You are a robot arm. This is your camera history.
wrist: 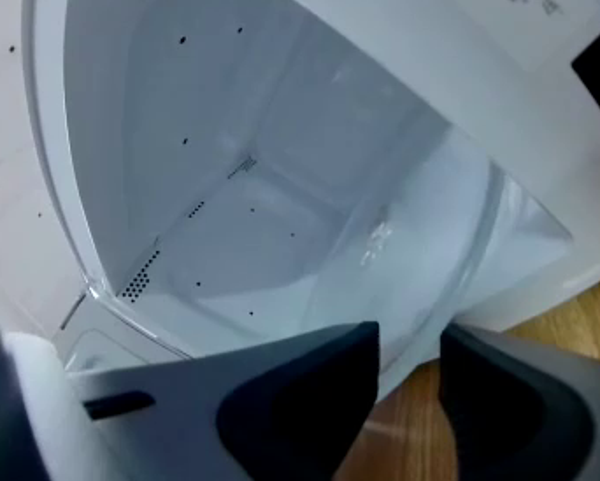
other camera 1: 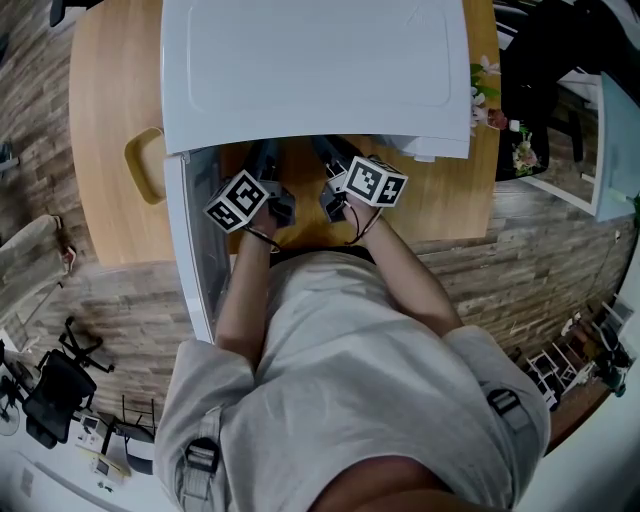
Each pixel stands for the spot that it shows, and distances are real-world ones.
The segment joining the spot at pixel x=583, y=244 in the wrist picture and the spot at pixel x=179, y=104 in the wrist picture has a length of 26.3 cm.
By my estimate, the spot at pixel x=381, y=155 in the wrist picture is 30.3 cm from the camera.
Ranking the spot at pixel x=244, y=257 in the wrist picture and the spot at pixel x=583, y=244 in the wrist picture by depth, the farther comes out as the spot at pixel x=244, y=257 in the wrist picture.
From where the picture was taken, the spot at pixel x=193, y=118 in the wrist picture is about 23.6 cm away.
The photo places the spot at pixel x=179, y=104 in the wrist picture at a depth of 20.6 cm.
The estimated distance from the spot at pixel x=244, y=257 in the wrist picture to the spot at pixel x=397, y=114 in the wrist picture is 24.0 cm.
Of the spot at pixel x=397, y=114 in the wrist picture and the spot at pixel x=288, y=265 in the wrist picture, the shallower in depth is the spot at pixel x=397, y=114 in the wrist picture.
